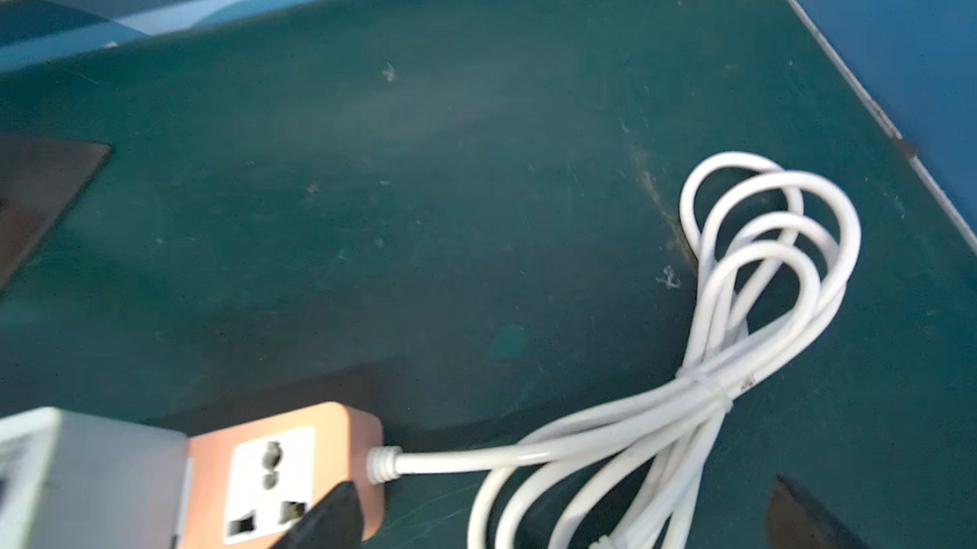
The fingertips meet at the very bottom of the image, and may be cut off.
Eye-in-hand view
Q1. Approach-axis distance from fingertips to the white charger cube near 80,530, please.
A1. 28 millimetres more.

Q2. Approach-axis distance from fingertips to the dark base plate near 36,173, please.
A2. 226 millimetres more.

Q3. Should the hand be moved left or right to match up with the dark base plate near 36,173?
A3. Left, that's it.

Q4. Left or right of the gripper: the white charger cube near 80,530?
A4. For the white charger cube near 80,530, it's left.

